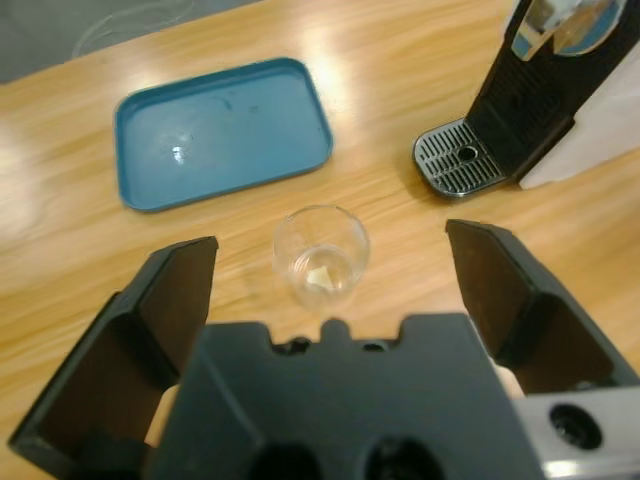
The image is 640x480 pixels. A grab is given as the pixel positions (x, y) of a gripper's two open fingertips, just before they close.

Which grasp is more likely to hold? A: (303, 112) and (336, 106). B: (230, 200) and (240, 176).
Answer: A

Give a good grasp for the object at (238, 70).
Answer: [[232, 177], [238, 200]]

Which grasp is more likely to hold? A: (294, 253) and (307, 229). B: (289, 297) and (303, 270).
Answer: B

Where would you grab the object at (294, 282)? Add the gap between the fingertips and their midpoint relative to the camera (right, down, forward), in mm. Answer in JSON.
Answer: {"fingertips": [[282, 308], [316, 263]], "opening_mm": 55, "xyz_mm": [-26, 25, 286]}

